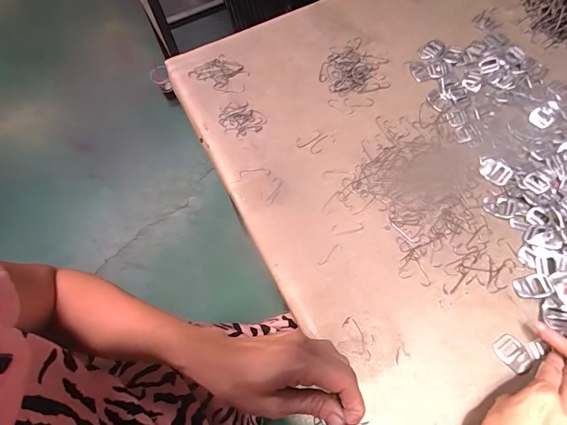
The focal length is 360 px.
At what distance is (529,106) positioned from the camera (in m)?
0.54

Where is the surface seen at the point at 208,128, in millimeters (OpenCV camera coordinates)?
(-113, -128, 548)

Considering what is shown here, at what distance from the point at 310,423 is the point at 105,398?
2.898 feet

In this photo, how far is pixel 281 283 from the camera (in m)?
0.45

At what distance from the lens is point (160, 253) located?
52.59 inches

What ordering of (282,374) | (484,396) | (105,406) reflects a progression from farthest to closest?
(484,396)
(105,406)
(282,374)

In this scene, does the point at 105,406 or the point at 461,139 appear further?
the point at 461,139

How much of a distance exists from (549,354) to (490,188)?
0.21 m

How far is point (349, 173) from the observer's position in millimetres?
508

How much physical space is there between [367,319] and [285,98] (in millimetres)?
351

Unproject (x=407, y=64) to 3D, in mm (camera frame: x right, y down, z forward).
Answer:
(201, -240, 585)

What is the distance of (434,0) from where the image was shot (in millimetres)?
636

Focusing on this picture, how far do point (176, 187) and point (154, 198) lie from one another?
0.316ft

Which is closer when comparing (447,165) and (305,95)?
(447,165)

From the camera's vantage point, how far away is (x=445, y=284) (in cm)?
44.2

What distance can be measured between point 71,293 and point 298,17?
566mm

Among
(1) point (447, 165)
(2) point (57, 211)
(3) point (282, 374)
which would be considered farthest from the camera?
(2) point (57, 211)

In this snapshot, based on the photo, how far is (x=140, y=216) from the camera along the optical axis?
1.36 meters

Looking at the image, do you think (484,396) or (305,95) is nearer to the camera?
(484,396)

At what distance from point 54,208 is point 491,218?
1682 mm

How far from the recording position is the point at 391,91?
56.9cm

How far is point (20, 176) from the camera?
1.67 m

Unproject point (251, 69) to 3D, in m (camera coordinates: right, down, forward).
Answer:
(-0.053, -0.234, 0.591)
